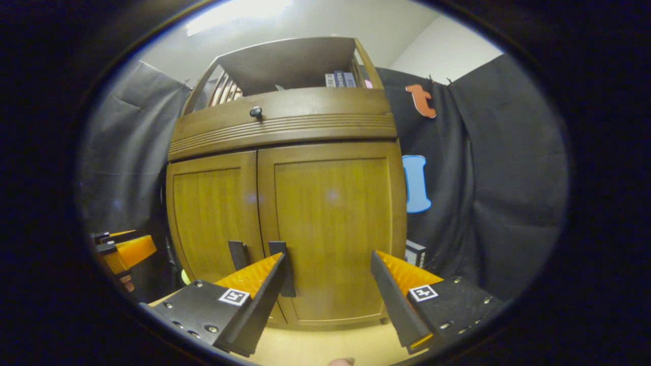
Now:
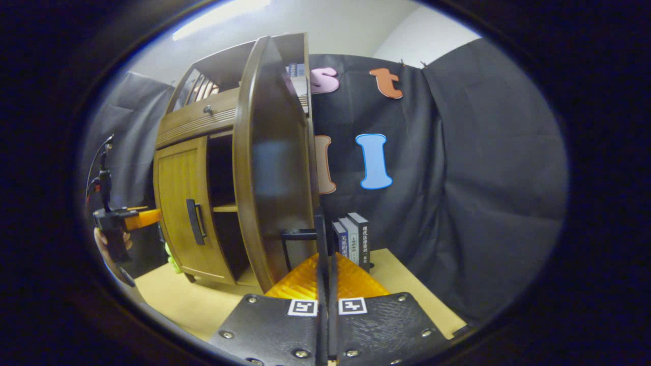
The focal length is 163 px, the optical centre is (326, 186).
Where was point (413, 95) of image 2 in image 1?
[445, 114]
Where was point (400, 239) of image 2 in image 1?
[435, 257]
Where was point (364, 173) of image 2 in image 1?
[407, 196]
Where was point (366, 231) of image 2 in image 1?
[423, 256]
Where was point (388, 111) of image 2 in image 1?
[426, 130]
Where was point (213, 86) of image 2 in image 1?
[237, 90]
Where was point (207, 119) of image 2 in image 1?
[253, 126]
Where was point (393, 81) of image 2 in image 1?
[427, 99]
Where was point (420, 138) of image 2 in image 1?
[454, 159]
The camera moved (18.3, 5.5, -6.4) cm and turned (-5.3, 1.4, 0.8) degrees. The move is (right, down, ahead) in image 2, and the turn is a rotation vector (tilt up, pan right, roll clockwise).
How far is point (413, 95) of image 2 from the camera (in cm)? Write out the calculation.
Same point in image 1: (445, 114)
Lens distortion: too large to triangulate
Depth ~ 77.6 cm
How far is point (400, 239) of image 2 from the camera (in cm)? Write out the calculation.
Same point in image 1: (435, 257)
Lens distortion: too large to triangulate
Depth ~ 80.9 cm
